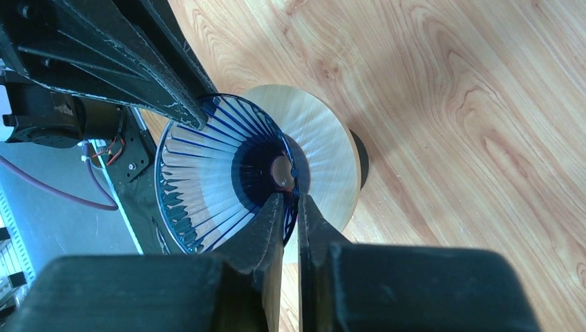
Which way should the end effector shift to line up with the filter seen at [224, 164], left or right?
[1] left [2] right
1
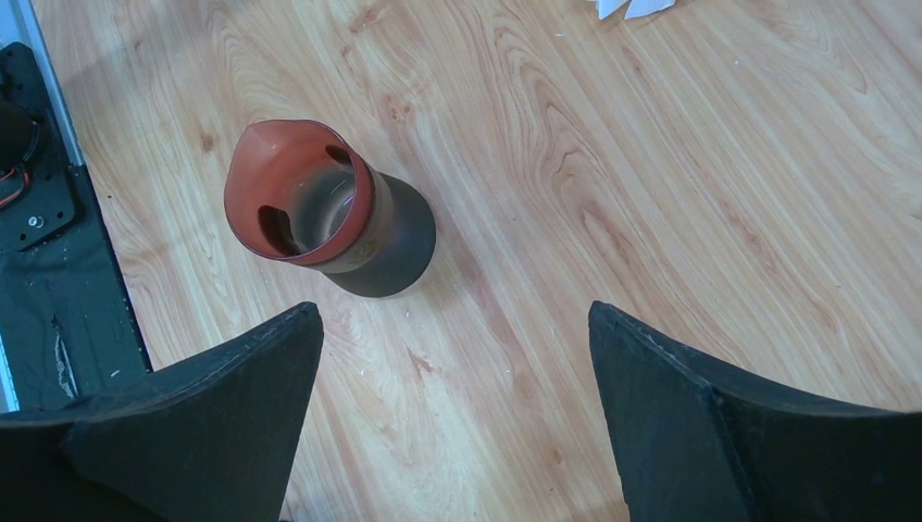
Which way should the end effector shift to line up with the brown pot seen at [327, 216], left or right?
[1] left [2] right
1
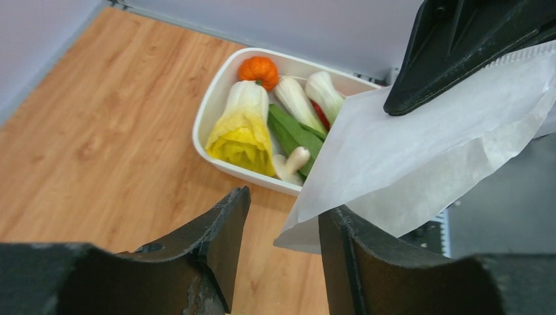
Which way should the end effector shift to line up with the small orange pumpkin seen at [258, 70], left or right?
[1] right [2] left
2
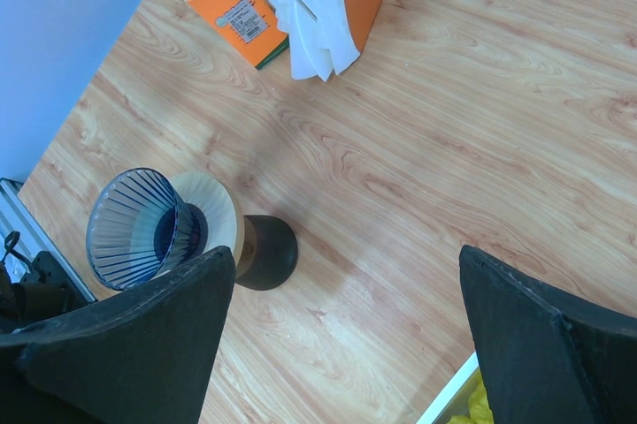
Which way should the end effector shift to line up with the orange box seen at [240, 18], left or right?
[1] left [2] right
1
